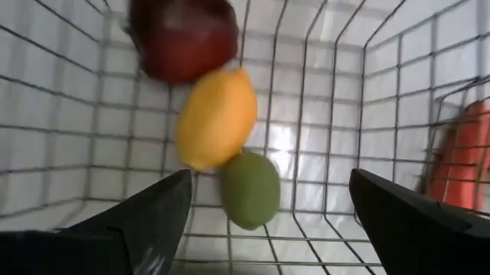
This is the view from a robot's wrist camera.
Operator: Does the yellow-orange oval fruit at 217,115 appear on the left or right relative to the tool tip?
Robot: Left, no doubt.
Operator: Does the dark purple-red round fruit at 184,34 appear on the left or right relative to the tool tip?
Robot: Left, no doubt.
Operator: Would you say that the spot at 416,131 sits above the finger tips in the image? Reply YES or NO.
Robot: YES.
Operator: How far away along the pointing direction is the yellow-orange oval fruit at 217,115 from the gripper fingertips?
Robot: Close to 6.5 centimeters.
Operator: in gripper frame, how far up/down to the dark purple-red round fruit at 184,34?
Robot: It's 6.2 centimeters up in the gripper's frame.
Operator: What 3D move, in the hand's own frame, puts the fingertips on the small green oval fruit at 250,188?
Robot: Go 0.8 centimeters left, 4.0 centimeters down and 5.9 centimeters forward.
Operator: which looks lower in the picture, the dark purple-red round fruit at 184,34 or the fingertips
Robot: In the picture, the fingertips appear lower than the dark purple-red round fruit at 184,34.
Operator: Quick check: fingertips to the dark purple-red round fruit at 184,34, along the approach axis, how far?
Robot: About 7.5 centimeters.
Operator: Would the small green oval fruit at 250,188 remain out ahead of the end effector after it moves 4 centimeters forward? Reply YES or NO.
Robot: YES
